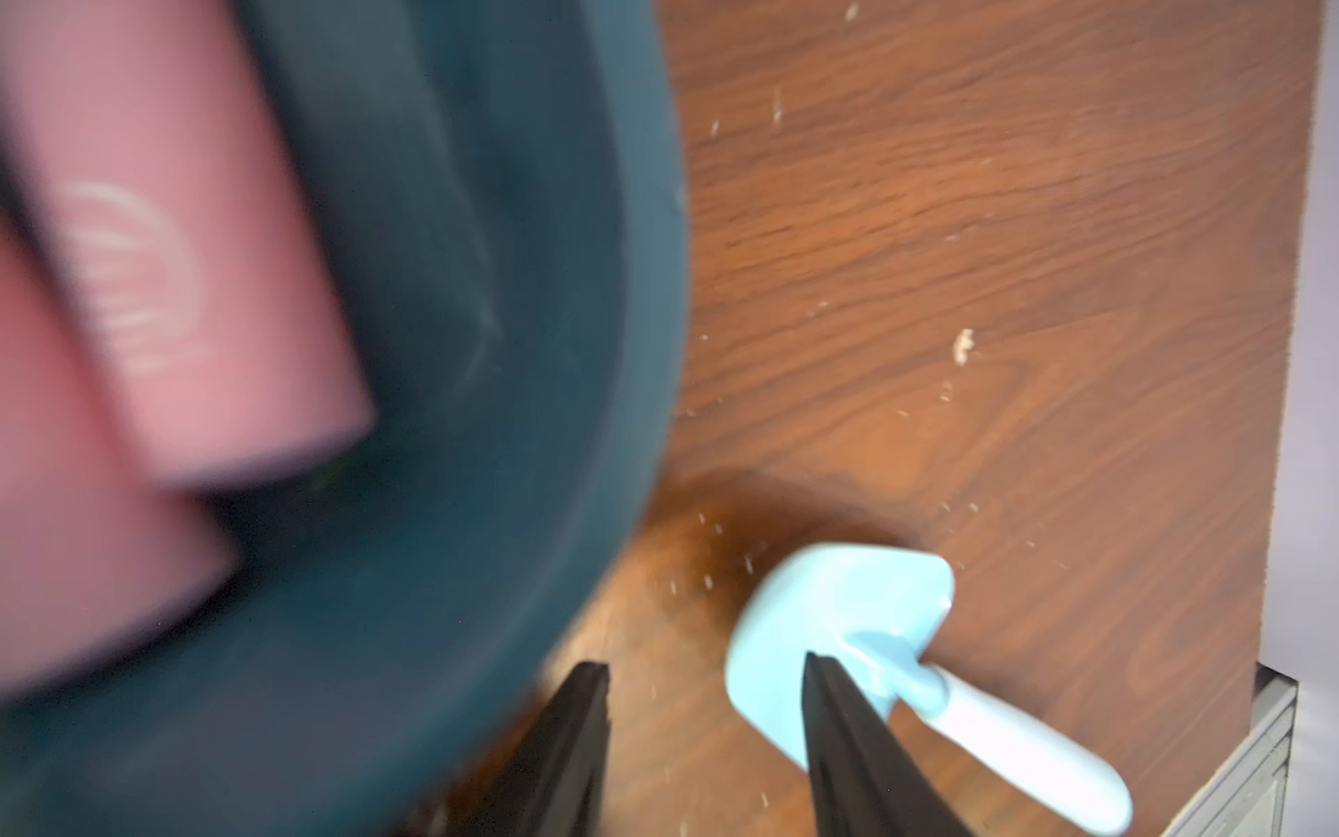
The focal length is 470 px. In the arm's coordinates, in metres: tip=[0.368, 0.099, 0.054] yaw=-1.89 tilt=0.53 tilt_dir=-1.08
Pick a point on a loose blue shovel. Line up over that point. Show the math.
Loose blue shovel: at (835, 622)
Spot straight below the gripper: (644, 608)
Gap right in the image ≈ 0.044 m
Gap up in the image ≈ 0.000 m
Image right, in the arm's axes = (cos(yaw), sin(yaw)) = (cos(-1.89), sin(-1.89)) = (-0.314, -0.949)
Image up, in the arm's axes = (-sin(yaw), cos(yaw)) = (0.949, -0.314)
Move = gap right × image right + gap up × image up = 0.044 × (-0.314, -0.949) + 0.000 × (0.949, -0.314) = (-0.014, -0.042) m
Target = tip + move = (0.368, 0.099) + (-0.014, -0.042) = (0.354, 0.057) m
Distance to move = √((-0.014)² + (-0.042)²) = 0.044 m
Lined up before the move (within 0.02 m)? 0.044 ≥ 0.02, so no
